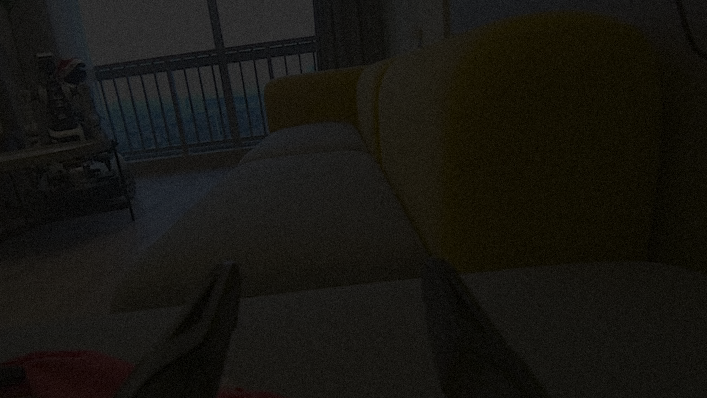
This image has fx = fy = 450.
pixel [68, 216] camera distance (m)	2.548
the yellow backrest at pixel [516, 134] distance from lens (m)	0.655
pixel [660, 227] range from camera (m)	0.692
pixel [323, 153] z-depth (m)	1.721
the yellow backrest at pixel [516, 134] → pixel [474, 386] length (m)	0.625
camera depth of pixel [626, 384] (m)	0.340
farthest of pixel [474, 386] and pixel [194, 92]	pixel [194, 92]
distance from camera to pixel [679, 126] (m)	0.641
